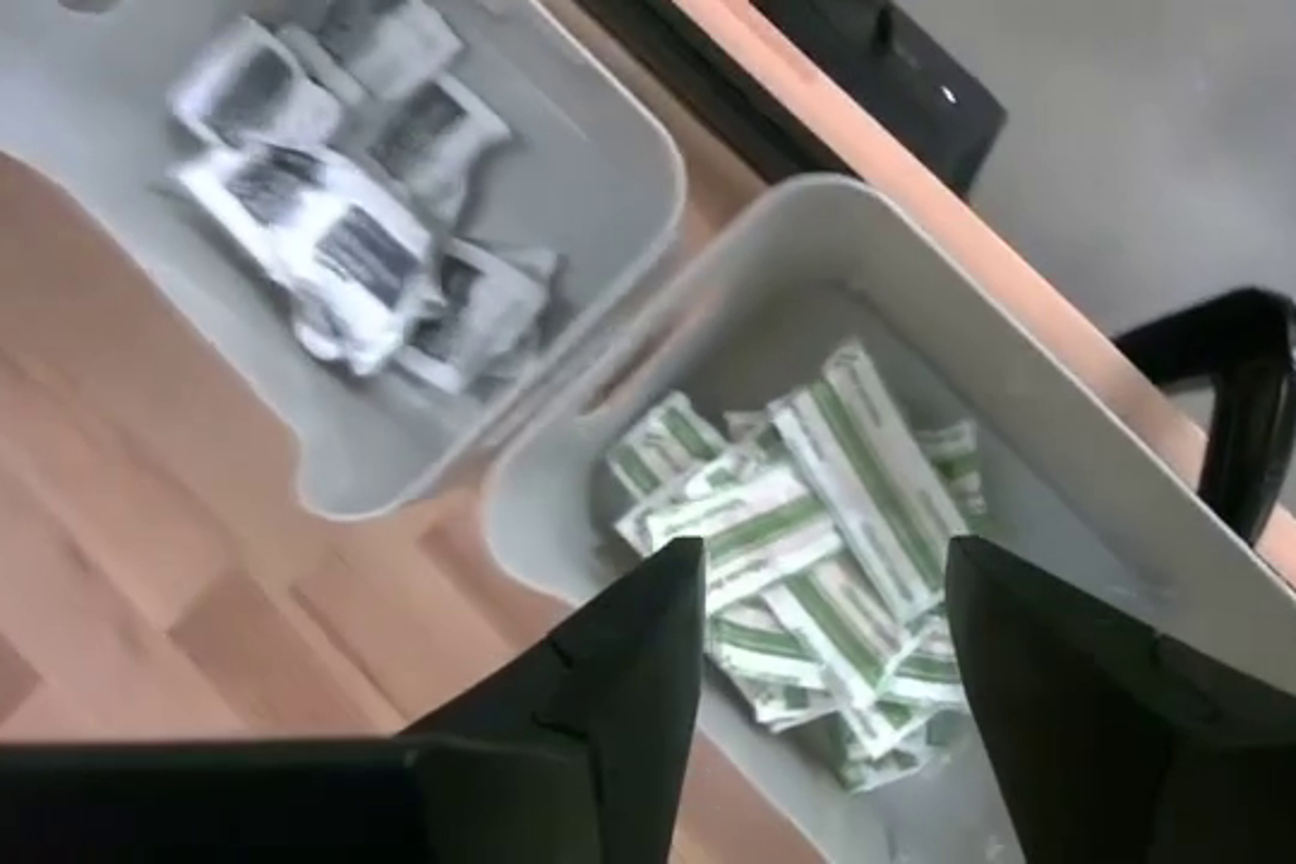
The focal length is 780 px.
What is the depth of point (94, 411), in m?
0.29
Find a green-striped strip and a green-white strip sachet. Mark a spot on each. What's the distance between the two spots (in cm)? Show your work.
Green-striped strip: pixel (884, 493), depth ≈ 23.1 cm
Green-white strip sachet: pixel (762, 524), depth ≈ 23.1 cm
Offset in the image plane ≈ 3.7 cm
Depth offset = 23.1 - 23.1 = 0.0 cm
Distance = sqrt(offset in the image plane^2 + depth offset^2) = sqrt(3.7^2 + 0.0^2) = 3.7 cm
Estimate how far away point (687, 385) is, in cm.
26.1
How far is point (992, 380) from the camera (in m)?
0.23
